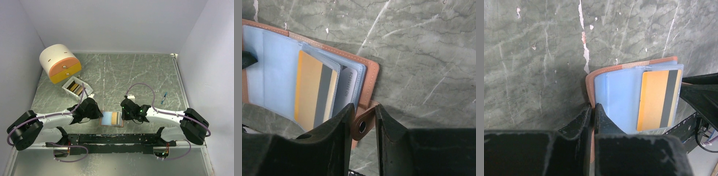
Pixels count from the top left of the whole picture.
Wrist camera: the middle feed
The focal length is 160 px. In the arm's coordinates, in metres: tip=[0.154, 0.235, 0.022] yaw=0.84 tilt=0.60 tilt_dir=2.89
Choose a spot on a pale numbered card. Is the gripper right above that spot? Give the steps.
Pale numbered card: at (347, 86)
Spot straight below the gripper: (367, 105)
Gap right in the picture ≈ -0.020 m
Gap up in the picture ≈ 0.015 m
Picture right, in the arm's axes = (cos(yaw), sin(yaw)) = (cos(0.84), sin(0.84)) = (0.667, 0.745)
Picture up, in the arm's axes = (-sin(yaw), cos(yaw)) = (-0.745, 0.667)
Move = gap right * picture right + gap up * picture up = -0.020 * (0.667, 0.745) + 0.015 * (-0.745, 0.667) = (-0.025, -0.005) m
Target = tip + move = (0.154, 0.235) + (-0.025, -0.005) = (0.129, 0.230) m
Length of the move = sqrt((-0.025)^2 + (-0.005)^2) = 0.025 m
Lined up (within 0.02 m)? 0.025 >= 0.02, so no
